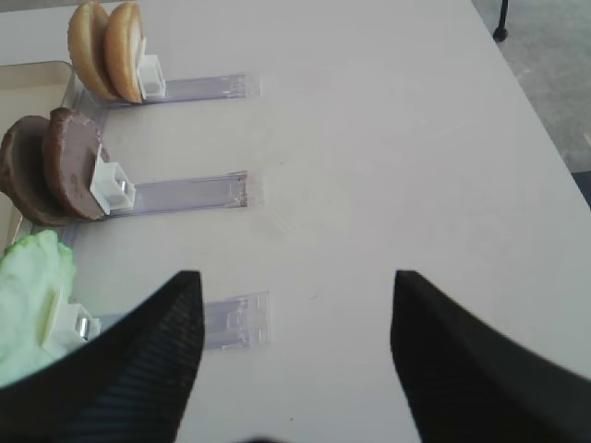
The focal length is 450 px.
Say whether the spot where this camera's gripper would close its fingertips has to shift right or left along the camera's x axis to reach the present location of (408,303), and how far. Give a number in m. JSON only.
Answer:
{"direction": "right", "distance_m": 0.026}

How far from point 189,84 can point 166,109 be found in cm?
4.3

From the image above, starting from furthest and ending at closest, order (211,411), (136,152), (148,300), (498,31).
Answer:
(498,31), (136,152), (211,411), (148,300)

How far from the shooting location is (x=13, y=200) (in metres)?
0.329

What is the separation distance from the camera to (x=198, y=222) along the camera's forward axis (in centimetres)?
39.2

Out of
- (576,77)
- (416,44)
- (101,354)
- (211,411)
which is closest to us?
(101,354)

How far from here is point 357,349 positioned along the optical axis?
0.320m

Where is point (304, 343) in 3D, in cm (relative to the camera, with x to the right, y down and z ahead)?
(0.4, 9.8, 32.4)

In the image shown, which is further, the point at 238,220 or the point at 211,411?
the point at 238,220

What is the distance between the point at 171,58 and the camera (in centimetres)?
53.7

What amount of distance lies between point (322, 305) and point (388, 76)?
0.281 meters

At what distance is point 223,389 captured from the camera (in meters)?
0.308

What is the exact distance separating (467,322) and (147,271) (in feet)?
1.043

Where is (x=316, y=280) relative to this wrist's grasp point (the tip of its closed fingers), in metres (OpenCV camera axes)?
(0.015, 0.032, 0.232)

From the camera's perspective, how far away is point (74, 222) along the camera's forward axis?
385 mm

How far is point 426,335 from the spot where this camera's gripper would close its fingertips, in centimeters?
3.8

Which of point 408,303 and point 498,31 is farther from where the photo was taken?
point 498,31

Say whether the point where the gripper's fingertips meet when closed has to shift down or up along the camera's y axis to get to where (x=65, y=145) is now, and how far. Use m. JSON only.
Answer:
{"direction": "up", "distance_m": 0.070}

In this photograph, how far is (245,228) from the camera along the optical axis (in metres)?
0.387

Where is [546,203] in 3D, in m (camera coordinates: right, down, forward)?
(0.212, -0.003, 0.388)

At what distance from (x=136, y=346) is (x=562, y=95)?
74.32 inches

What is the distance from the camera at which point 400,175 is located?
413 millimetres

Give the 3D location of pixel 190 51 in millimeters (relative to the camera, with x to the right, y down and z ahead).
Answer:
(-129, -187, 544)

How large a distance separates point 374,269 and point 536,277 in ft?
0.402

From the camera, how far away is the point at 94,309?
1.143ft

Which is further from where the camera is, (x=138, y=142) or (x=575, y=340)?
(x=138, y=142)

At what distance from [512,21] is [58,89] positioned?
1955mm
